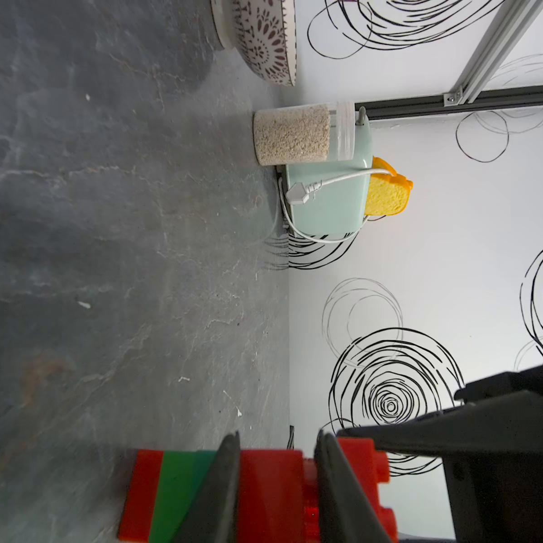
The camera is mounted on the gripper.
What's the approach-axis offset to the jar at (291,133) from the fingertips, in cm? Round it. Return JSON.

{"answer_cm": 34}

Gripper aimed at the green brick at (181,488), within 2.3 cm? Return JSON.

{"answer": false}

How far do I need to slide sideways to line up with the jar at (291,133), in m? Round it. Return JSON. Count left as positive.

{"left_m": -0.02}

